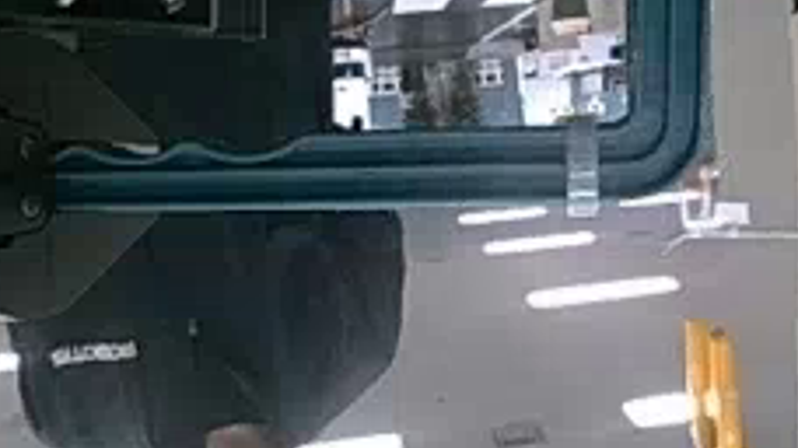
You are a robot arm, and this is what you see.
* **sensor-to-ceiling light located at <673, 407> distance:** 3684 mm
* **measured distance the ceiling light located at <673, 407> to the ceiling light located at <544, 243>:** 1081 mm
